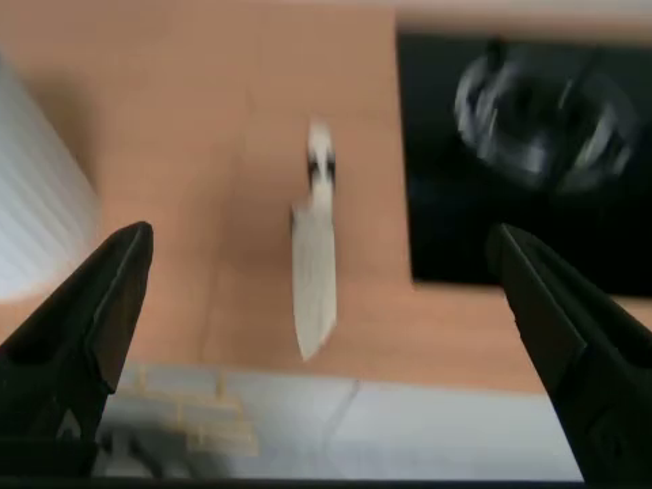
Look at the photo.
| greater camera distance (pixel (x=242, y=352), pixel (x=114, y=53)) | pixel (x=114, y=53) |
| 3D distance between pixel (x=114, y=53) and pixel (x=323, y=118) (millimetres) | 289 |
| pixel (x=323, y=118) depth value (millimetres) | 518 |
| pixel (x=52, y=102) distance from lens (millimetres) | 501 |
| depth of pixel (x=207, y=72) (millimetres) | 542 |
